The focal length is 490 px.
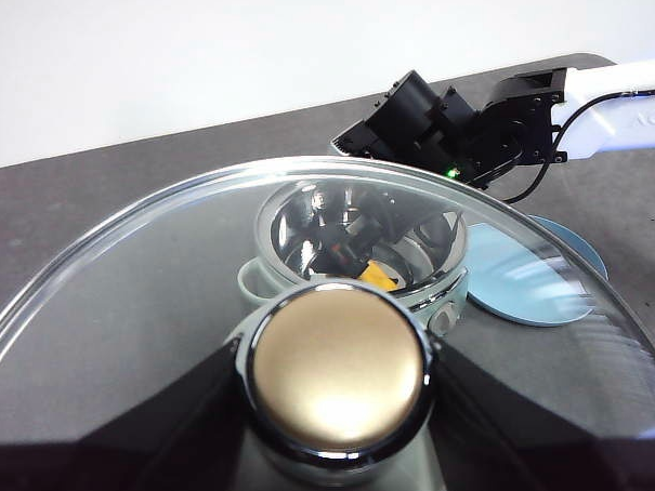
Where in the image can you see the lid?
[143,279]

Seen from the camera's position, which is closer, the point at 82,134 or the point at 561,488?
the point at 561,488

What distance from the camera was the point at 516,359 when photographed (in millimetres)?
544

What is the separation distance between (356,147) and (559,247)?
0.31 metres

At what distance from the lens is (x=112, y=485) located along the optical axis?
0.06 metres

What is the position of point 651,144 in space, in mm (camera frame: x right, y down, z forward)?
(275, -86, 416)

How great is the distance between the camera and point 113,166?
855 millimetres

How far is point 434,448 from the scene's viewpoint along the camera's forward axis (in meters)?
0.12

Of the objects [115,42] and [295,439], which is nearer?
[295,439]

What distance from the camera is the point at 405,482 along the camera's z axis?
12.7 centimetres

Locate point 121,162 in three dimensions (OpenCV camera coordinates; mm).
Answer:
(-355, -143, 860)

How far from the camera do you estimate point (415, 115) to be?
43.7cm

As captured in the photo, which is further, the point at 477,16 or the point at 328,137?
the point at 477,16

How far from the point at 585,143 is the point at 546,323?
0.782ft

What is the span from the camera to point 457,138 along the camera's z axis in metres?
0.44

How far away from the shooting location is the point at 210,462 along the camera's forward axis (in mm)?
96

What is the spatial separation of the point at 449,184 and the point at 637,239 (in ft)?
2.10

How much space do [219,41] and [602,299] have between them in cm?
83.5
